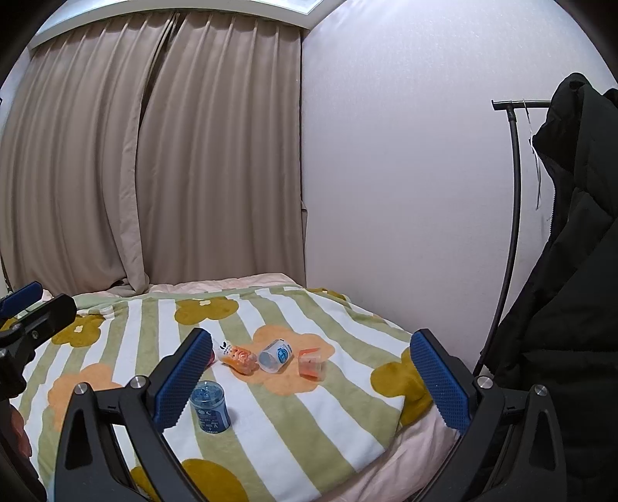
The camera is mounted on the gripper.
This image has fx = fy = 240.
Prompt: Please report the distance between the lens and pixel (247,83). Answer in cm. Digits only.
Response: 98.7

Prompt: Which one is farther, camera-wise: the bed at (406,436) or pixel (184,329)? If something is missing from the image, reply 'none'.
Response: pixel (184,329)

